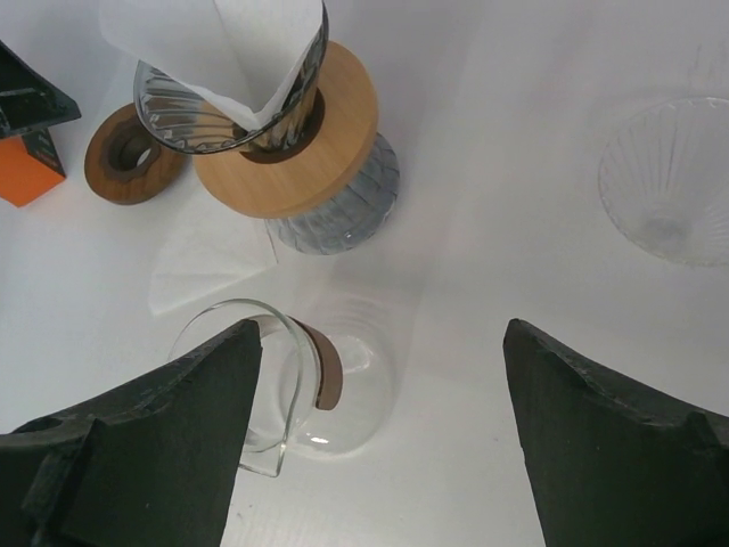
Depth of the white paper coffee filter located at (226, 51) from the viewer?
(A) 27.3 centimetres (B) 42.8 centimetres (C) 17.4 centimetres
A

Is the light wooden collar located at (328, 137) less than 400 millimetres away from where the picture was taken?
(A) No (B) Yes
B

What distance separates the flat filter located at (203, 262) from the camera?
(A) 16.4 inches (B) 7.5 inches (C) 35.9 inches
A

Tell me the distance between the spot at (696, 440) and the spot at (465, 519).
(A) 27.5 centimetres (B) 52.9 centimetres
A

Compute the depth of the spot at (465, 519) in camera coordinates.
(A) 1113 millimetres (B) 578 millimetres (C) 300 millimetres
C

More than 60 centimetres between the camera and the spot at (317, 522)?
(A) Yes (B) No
B

